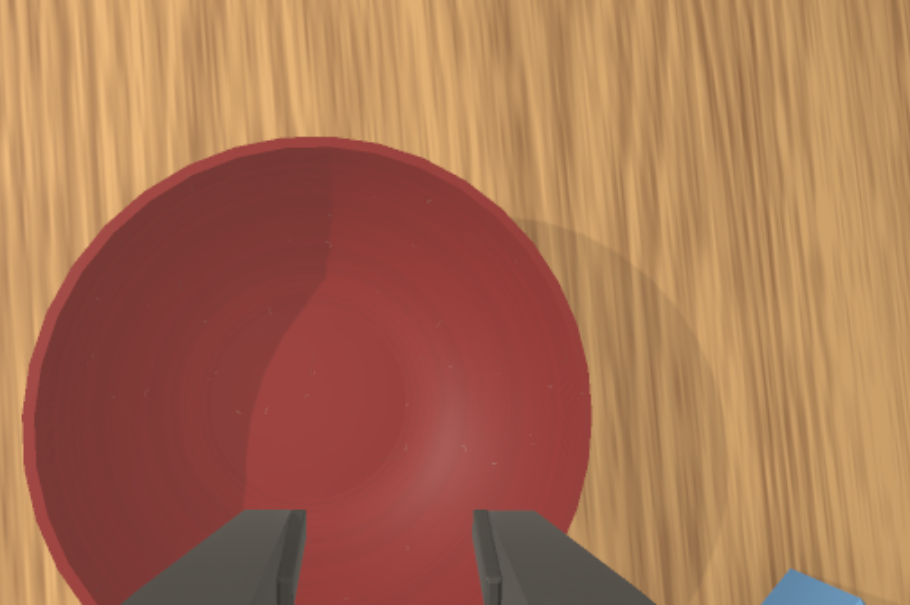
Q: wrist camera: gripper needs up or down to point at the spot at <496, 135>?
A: up
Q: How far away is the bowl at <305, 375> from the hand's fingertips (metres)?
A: 0.165
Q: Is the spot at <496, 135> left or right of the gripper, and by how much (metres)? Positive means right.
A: 0.039
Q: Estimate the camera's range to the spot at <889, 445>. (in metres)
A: 0.309
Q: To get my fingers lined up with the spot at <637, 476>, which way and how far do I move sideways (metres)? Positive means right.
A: 0.090
